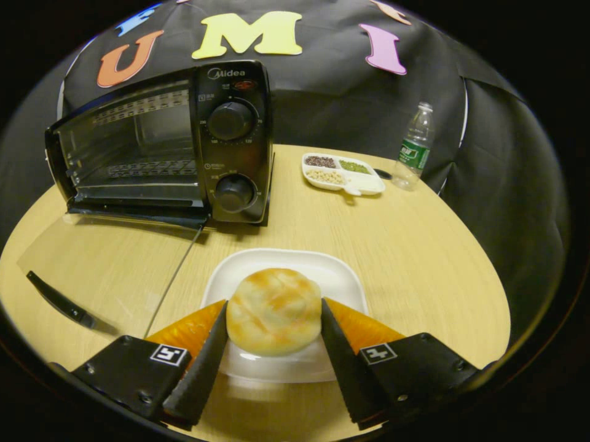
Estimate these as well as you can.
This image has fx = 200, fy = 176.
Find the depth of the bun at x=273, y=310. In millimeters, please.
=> That's 111 mm.
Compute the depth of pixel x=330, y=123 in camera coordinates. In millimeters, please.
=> It's 531 mm away.
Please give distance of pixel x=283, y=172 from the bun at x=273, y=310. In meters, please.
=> Approximately 0.314 m.
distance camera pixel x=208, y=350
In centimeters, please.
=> Its depth is about 7.2 cm.
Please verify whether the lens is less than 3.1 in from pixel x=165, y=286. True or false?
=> false
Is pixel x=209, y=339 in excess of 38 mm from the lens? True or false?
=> true
